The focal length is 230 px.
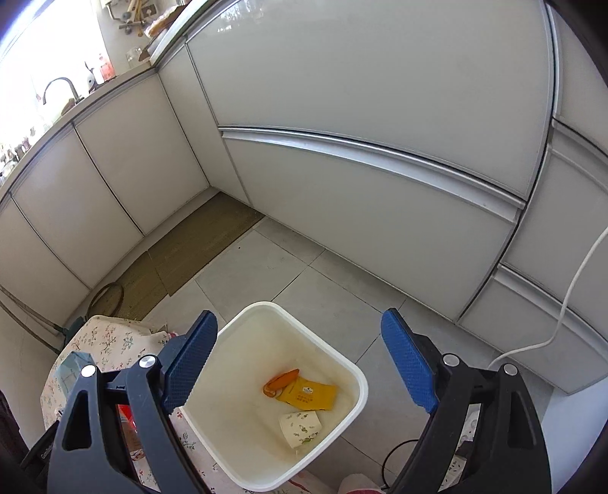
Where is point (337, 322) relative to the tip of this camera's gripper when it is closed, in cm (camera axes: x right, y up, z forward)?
(9.7, -14.5, 45.1)

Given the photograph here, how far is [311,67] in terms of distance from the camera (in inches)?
10.50

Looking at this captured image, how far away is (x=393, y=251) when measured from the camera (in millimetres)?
426

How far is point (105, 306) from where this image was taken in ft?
2.583

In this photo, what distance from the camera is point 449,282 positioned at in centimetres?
35.7

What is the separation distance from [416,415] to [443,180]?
1.578 ft

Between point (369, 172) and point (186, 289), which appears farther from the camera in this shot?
point (186, 289)

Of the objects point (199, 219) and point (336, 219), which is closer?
point (336, 219)

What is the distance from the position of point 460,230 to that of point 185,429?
0.484 meters

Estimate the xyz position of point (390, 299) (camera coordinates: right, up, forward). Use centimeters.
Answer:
(24.2, -12.8, 58.2)

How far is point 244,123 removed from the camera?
0.494 metres

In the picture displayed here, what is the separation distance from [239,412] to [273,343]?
0.627 ft

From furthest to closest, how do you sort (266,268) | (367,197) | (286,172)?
(266,268)
(286,172)
(367,197)

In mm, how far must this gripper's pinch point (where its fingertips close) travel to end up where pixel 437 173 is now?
260

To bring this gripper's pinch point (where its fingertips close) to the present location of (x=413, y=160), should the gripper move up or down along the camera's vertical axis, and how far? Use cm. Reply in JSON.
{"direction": "up", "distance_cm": 15.5}

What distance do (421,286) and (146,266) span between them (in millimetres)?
1052

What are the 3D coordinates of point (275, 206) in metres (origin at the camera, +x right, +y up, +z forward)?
(-0.072, 0.134, 0.685)

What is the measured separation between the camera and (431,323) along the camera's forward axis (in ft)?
1.661

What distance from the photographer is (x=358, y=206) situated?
1.383 feet

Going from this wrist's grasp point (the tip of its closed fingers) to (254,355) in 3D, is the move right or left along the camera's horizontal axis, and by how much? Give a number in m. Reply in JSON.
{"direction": "left", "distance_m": 0.081}

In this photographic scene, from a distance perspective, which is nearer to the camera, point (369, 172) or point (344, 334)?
point (369, 172)

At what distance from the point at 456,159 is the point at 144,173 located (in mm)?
1044

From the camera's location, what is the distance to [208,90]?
48.7 cm

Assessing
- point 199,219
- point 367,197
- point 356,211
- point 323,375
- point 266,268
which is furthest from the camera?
point 199,219

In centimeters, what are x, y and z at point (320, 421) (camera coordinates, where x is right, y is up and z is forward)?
(4.3, -35.2, 39.0)

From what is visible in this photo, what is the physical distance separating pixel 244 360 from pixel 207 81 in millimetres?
655

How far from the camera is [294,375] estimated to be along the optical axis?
1.607 feet
